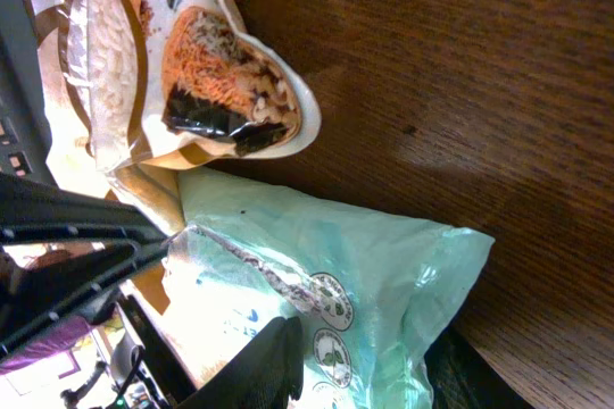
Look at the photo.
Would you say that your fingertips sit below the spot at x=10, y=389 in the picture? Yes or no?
No.
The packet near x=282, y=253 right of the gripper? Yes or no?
No.
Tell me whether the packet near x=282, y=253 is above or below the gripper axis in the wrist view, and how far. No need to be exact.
22 millimetres up.
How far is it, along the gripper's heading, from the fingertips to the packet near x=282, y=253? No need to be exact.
Approximately 6 millimetres.
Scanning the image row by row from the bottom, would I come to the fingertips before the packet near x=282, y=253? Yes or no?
Yes.
